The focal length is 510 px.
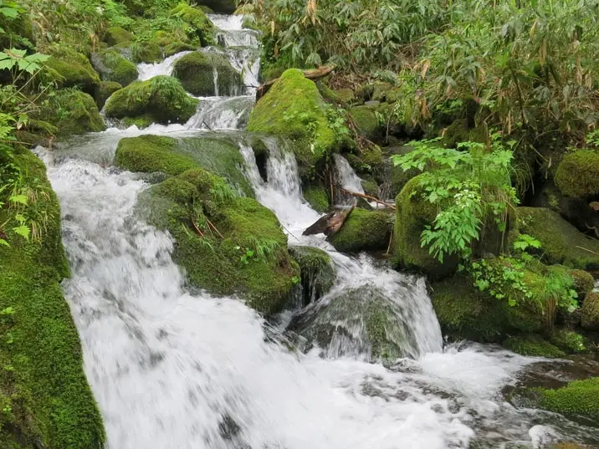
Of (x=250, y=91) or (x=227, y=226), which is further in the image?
(x=250, y=91)

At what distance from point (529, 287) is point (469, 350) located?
96cm

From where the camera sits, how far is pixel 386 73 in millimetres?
11253

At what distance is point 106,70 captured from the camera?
1199 centimetres

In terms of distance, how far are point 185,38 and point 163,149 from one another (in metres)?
8.62

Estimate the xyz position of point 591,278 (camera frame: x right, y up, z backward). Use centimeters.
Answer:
(351, -64, -616)

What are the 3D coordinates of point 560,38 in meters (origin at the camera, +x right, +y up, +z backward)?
(3.53, 2.52, -6.88)

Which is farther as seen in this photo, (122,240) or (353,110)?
(353,110)

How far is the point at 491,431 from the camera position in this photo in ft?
13.6

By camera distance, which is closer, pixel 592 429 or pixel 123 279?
pixel 592 429

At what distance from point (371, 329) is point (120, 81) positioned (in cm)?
918

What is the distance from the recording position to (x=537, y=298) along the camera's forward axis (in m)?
5.56

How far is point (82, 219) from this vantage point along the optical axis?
5594 millimetres

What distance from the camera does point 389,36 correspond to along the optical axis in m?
11.2

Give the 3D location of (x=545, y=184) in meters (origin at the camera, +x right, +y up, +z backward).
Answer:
(3.83, 0.63, -7.95)

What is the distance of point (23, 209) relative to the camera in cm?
351

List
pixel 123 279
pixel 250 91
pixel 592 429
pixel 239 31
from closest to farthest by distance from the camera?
1. pixel 592 429
2. pixel 123 279
3. pixel 250 91
4. pixel 239 31

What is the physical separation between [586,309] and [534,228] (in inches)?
71.5

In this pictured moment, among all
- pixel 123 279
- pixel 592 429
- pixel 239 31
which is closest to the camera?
pixel 592 429

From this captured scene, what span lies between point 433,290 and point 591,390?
2.04m

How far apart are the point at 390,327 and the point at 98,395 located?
3.14 metres

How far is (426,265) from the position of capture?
6.18 metres

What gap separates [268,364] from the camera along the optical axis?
15.6 ft
